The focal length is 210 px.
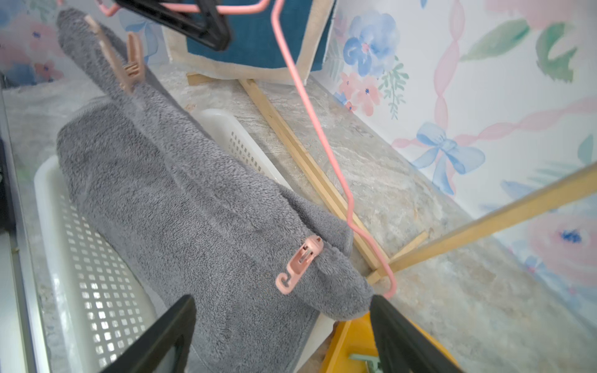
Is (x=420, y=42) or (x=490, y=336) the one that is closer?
(x=490, y=336)

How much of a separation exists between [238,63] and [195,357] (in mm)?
511

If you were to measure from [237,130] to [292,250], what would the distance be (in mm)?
231

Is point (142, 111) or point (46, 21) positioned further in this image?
point (46, 21)

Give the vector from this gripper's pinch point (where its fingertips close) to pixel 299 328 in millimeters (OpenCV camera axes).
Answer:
(14, 86, 119)

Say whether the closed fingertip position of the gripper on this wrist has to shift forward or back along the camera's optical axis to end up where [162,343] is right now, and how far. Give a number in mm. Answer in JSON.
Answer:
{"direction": "back", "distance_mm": 33}

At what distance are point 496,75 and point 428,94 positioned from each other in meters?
0.114

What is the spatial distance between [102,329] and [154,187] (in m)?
0.142

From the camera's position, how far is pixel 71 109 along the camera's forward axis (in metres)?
0.441

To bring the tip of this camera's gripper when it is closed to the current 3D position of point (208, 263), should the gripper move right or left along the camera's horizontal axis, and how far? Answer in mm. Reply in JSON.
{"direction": "left", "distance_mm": 81}

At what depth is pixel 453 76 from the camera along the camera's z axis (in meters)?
0.436

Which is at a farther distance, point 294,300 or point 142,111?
point 294,300

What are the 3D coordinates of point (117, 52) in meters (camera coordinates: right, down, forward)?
(-0.146, -0.109, 0.181)

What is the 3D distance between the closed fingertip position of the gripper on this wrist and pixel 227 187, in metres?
0.115

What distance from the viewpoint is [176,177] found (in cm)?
24.7

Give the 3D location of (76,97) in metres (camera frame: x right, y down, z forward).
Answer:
(-0.460, -0.183, 0.460)

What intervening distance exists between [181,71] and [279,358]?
650 mm

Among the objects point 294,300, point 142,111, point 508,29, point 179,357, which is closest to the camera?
point 179,357

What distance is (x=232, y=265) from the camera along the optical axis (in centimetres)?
22.5

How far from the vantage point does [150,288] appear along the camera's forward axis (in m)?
0.262

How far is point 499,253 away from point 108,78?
72.3cm

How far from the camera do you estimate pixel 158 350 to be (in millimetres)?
61

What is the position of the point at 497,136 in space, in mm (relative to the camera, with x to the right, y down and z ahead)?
(429, -94, 421)

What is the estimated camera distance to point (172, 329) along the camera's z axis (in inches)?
2.70

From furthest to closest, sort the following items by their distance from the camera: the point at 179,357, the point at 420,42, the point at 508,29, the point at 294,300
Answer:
the point at 420,42 > the point at 508,29 > the point at 294,300 > the point at 179,357

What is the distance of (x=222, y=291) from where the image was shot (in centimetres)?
21.6

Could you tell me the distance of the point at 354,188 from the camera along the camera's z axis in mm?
472
